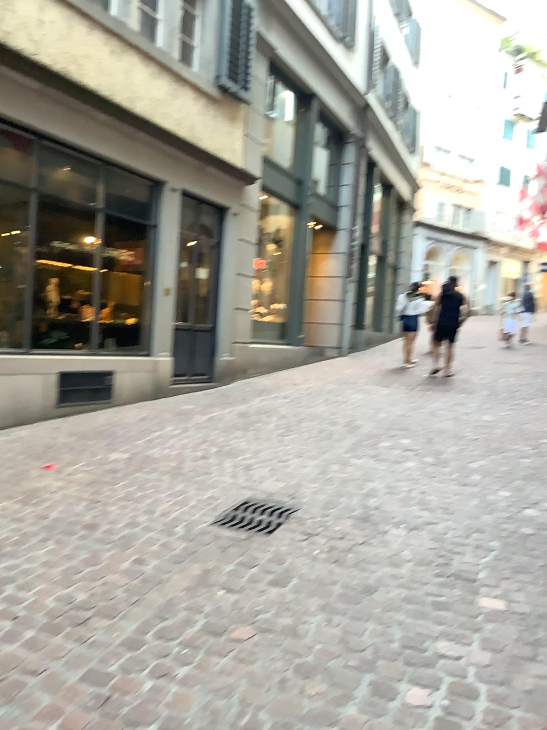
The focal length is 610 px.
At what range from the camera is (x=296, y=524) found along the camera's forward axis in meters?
3.35

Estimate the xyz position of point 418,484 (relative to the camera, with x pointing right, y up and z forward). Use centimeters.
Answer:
(99, -86, 410)

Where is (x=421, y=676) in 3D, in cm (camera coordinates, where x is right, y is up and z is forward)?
(50, -108, 205)

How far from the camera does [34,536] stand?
10.0 ft

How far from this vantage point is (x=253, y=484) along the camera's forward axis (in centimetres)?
402

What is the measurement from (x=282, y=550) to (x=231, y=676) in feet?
3.31

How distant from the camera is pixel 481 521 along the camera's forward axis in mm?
3490

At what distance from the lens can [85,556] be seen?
113 inches

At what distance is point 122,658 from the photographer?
212cm

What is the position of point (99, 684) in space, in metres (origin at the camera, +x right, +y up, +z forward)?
(-0.56, -1.07, 1.98)

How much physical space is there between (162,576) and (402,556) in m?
1.16

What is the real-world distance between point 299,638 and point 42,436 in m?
3.33

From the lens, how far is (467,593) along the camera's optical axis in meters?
2.64

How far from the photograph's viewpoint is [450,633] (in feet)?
7.59

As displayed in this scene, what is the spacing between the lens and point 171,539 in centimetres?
312
